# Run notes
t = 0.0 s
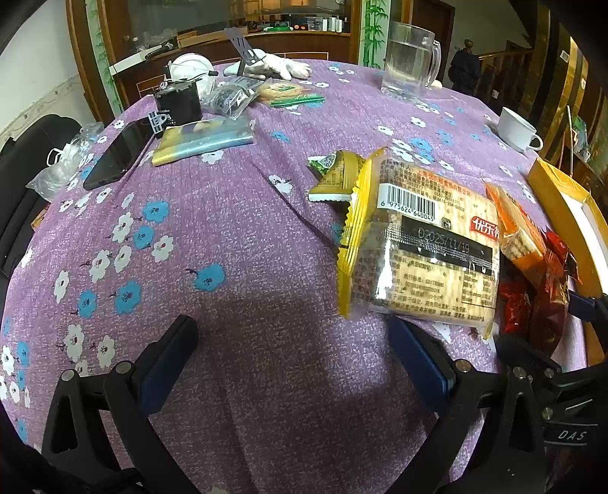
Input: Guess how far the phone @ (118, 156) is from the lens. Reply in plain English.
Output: From where the picture was taken, the phone @ (118, 156) is about 209 mm away.
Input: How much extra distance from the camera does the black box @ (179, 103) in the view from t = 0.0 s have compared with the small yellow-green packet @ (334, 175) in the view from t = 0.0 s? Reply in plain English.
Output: Depth-wise, the black box @ (179, 103) in the view from t = 0.0 s exceeds the small yellow-green packet @ (334, 175) in the view from t = 0.0 s by 79 mm.
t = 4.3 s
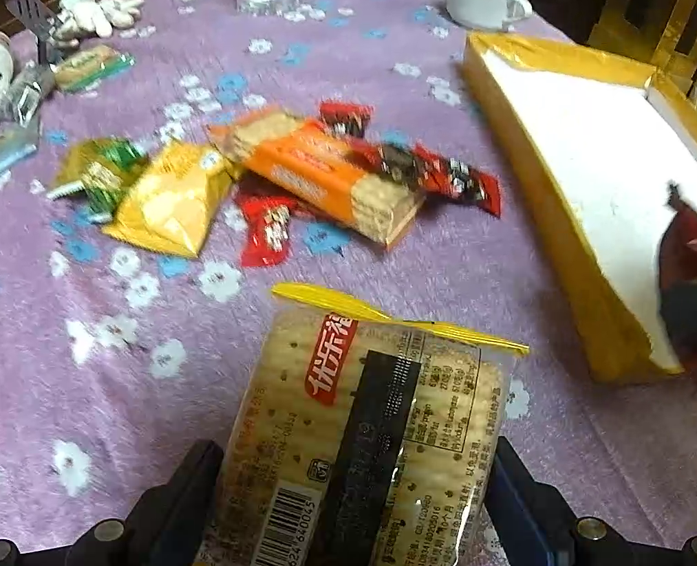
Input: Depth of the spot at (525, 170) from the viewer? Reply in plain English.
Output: Relative to the camera, the spot at (525, 170) sits at a depth of 258 mm.
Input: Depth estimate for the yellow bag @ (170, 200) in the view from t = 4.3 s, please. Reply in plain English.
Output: The photo places the yellow bag @ (170, 200) in the view from t = 4.3 s at a depth of 218 mm.
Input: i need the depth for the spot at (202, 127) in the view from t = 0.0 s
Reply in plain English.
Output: The spot at (202, 127) in the view from t = 0.0 s lies at roughly 230 mm from the camera.
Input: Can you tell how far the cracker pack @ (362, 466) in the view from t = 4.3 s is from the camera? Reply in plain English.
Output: The distance between the lens and the cracker pack @ (362, 466) in the view from t = 4.3 s is 95 mm.
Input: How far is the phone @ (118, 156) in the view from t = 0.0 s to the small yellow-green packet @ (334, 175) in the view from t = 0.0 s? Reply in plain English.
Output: Measured in 3D, the distance from the phone @ (118, 156) in the view from t = 0.0 s to the small yellow-green packet @ (334, 175) in the view from t = 0.0 s is 254 mm.
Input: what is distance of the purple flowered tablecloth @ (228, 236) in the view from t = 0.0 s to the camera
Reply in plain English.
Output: From the look of it, the purple flowered tablecloth @ (228, 236) in the view from t = 0.0 s is 146 mm from the camera.
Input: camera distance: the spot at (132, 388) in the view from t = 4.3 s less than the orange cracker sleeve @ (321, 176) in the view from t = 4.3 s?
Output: yes
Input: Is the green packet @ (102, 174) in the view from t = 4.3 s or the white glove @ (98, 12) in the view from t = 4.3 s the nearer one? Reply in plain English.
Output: Between the green packet @ (102, 174) in the view from t = 4.3 s and the white glove @ (98, 12) in the view from t = 4.3 s, the one that comes first in depth is the green packet.
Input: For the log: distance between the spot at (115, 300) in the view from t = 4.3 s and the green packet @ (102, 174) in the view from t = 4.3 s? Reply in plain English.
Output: The straight-line distance between the spot at (115, 300) in the view from t = 4.3 s and the green packet @ (102, 174) in the view from t = 4.3 s is 80 mm.
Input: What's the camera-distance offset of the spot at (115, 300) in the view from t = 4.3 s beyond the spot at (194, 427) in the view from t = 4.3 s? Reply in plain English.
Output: Subtracting the depth of the spot at (194, 427) in the view from t = 4.3 s from that of the spot at (115, 300) in the view from t = 4.3 s gives 34 mm.
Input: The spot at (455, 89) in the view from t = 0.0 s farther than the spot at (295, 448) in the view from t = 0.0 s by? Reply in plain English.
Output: The front-to-back separation from the spot at (295, 448) in the view from t = 0.0 s back to the spot at (455, 89) in the view from t = 0.0 s is 1967 mm.
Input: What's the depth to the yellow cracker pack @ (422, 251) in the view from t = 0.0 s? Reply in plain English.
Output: Relative to the camera, the yellow cracker pack @ (422, 251) in the view from t = 0.0 s sits at a depth of 85 mm.
